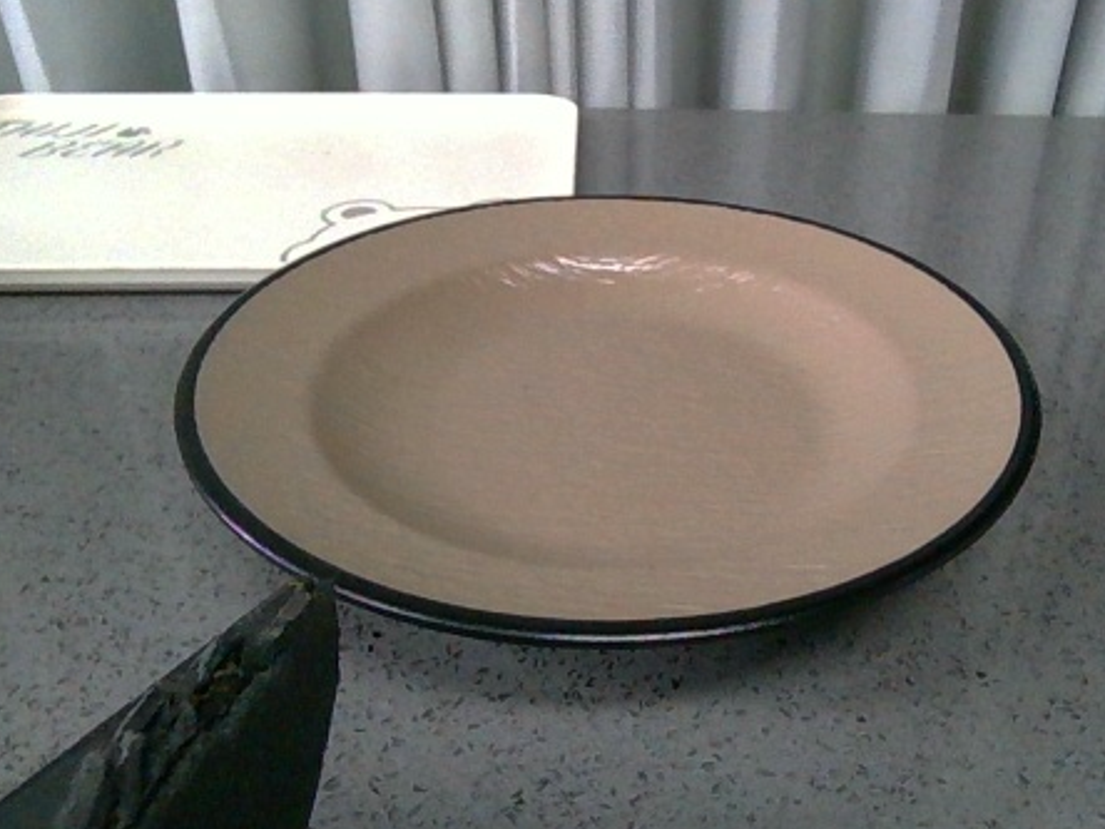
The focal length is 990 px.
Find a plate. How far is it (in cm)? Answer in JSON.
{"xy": [551, 421], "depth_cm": 30.5}
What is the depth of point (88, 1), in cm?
65.4
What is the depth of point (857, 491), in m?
0.256
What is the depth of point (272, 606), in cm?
9.1
